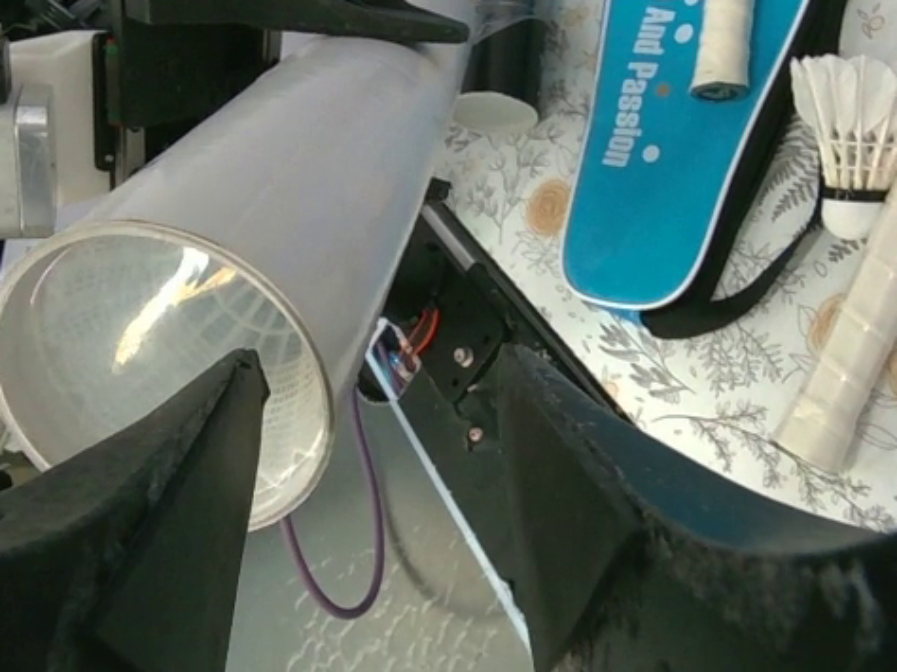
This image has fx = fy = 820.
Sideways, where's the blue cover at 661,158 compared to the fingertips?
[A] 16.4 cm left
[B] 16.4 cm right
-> B
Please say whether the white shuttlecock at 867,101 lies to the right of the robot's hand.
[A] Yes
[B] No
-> A
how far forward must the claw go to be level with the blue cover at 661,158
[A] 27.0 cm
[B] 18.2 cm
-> A
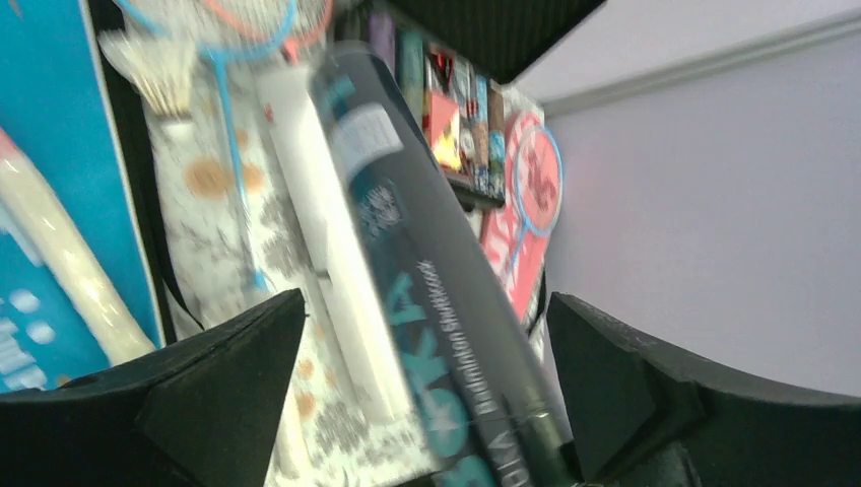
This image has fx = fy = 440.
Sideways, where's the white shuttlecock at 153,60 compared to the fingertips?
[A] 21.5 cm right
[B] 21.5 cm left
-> B
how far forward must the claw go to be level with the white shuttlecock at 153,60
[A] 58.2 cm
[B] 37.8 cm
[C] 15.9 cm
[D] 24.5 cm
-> D
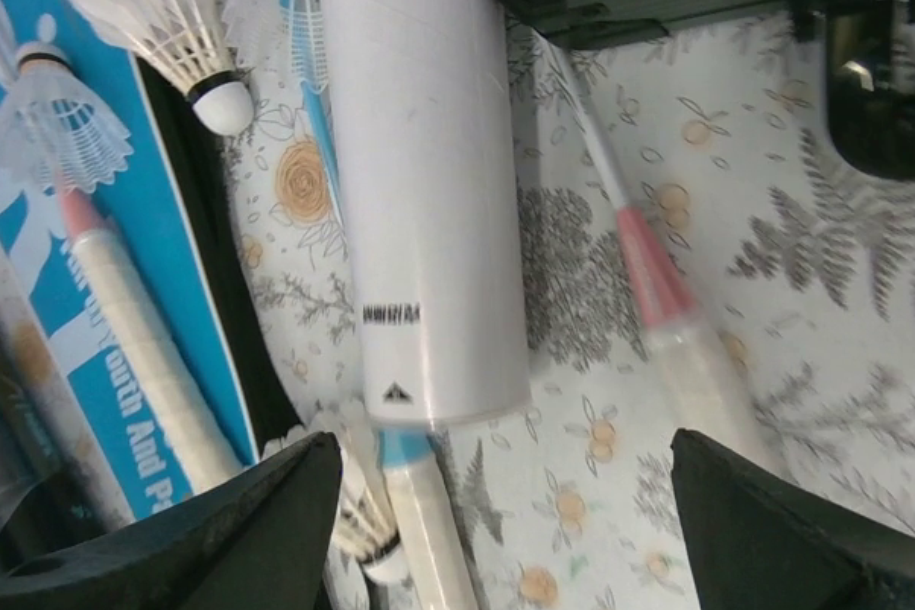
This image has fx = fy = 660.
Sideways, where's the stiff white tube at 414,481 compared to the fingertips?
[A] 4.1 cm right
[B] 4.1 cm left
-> B
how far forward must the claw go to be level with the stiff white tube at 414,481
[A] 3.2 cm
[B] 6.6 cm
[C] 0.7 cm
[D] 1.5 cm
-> B
